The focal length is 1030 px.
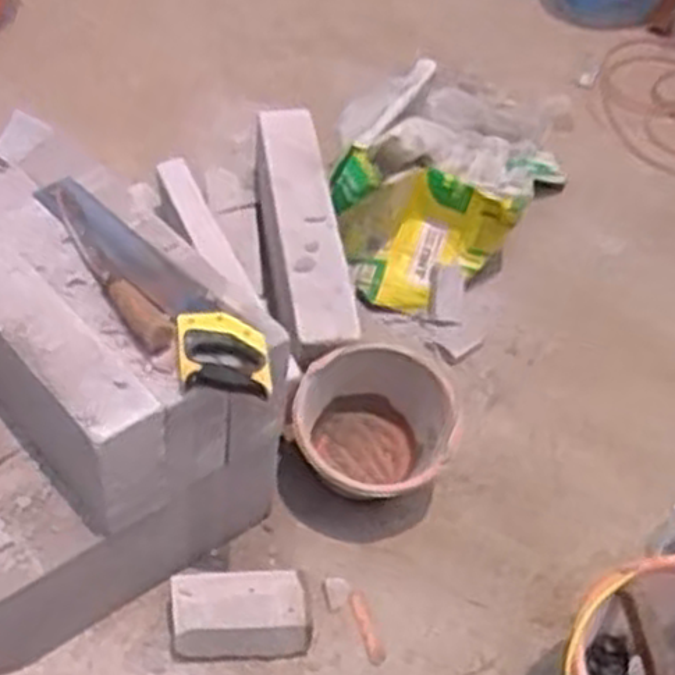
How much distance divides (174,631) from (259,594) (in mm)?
133

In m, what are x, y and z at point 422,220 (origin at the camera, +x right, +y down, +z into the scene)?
(0.147, -0.208, 1.981)

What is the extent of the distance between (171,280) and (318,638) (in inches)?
22.05

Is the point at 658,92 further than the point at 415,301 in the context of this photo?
Yes

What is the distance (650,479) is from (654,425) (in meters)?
0.12

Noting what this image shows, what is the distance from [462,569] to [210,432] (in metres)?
0.50

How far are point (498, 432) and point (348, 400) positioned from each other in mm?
271

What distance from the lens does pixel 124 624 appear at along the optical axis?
4.747ft

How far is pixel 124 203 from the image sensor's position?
1.51 m

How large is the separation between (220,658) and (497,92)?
4.668 feet

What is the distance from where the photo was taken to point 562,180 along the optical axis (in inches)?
88.31

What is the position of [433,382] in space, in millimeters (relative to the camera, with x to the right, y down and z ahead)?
(144, 72, 1642)

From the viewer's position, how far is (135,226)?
145.3 cm

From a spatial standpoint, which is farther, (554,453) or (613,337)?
(613,337)

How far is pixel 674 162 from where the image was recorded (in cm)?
241.2

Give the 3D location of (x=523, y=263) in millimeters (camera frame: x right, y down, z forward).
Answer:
(345, -133, 2091)

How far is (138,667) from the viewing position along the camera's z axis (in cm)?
141.3

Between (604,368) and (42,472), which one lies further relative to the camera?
(604,368)

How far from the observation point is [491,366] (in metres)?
1.89

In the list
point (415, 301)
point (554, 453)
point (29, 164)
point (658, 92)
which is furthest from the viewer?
point (658, 92)

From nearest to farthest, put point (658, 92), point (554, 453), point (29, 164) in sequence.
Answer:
point (29, 164), point (554, 453), point (658, 92)

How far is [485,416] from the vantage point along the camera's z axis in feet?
5.95

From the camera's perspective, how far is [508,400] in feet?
6.04
